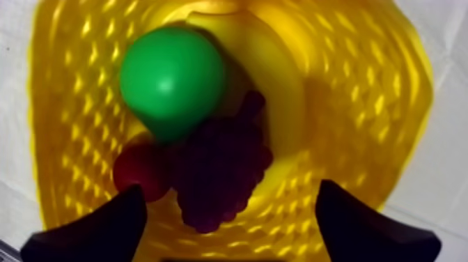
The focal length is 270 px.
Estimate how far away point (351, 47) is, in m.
0.15
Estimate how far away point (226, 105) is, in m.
0.17
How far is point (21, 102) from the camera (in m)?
0.19
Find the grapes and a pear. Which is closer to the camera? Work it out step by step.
Grapes: pixel (219, 167), depth ≈ 16.9 cm
Pear: pixel (172, 78), depth ≈ 13.4 cm
Depths: 13.4 < 16.9
Closer: pear
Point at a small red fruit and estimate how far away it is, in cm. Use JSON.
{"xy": [138, 171], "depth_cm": 17.7}
